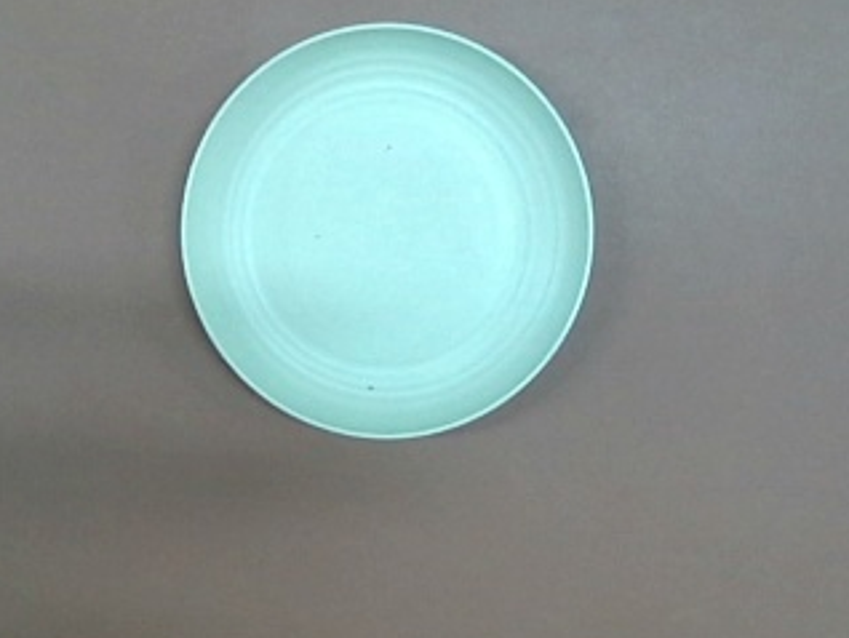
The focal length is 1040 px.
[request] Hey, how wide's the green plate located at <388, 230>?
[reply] 23.2 centimeters
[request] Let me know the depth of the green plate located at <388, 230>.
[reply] 59.1 centimeters
